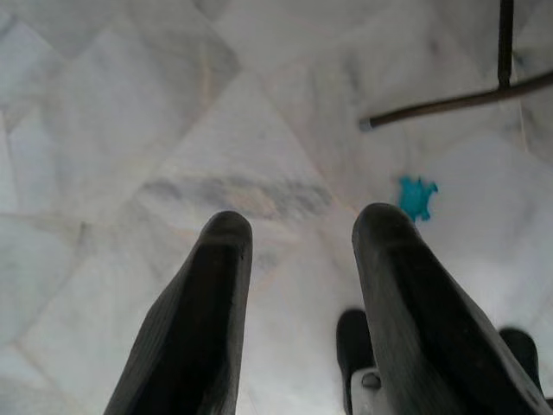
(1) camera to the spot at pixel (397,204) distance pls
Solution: Around 66.3 centimeters.
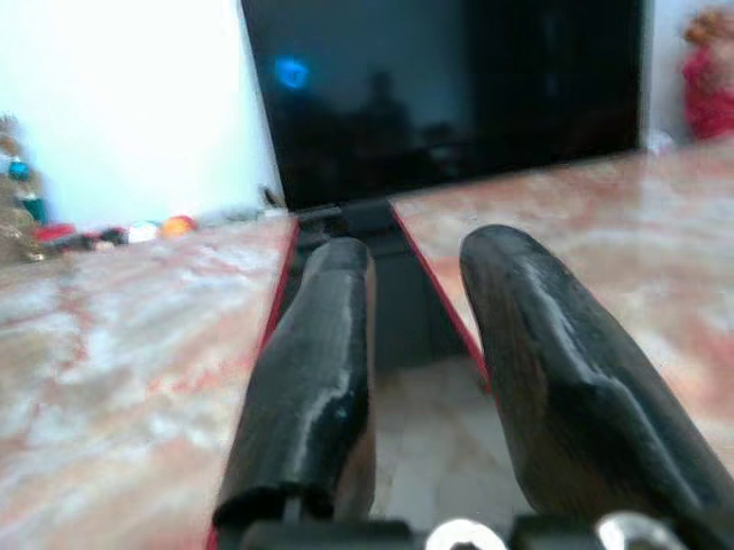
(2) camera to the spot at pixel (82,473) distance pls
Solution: Around 28.8 centimeters.
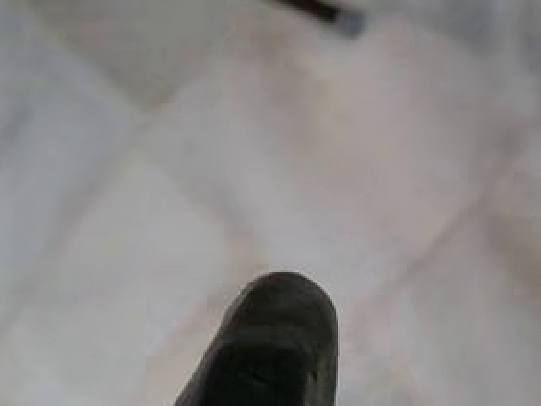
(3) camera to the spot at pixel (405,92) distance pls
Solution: Around 70.9 centimeters.
